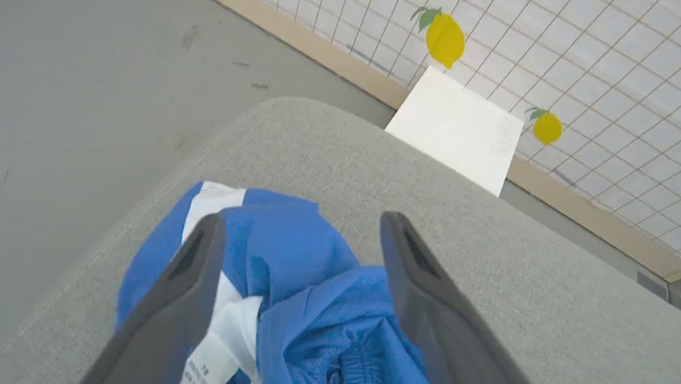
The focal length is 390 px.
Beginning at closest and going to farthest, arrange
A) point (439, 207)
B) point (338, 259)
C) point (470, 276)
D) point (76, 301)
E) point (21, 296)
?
point (338, 259)
point (76, 301)
point (470, 276)
point (439, 207)
point (21, 296)

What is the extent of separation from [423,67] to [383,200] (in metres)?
0.588

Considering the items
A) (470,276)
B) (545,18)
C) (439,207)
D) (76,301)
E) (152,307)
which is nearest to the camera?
(152,307)

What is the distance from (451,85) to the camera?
0.817 metres

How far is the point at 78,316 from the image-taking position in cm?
22.2

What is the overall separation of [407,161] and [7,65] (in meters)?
0.833

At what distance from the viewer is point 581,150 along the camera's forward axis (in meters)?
0.806

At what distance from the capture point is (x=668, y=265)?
88.0cm

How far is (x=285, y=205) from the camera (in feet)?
0.732

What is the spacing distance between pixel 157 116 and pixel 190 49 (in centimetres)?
21.7

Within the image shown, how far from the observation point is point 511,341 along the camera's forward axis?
0.937 ft

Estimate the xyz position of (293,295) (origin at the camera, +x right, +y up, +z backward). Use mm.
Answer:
(-22, -49, -183)

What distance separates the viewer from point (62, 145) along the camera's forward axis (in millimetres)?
649

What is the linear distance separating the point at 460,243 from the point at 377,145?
11.3 centimetres

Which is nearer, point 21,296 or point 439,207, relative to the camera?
point 439,207

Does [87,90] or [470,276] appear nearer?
[470,276]

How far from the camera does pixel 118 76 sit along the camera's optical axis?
30.16 inches

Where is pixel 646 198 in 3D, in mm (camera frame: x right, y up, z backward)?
(584, -13, -809)

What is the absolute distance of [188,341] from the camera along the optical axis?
0.077 meters

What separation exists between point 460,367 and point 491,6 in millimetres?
762

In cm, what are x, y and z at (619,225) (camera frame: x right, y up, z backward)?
(57.4, -6.9, -87.0)

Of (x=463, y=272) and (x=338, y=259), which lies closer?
(x=338, y=259)

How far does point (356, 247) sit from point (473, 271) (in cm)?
9.3
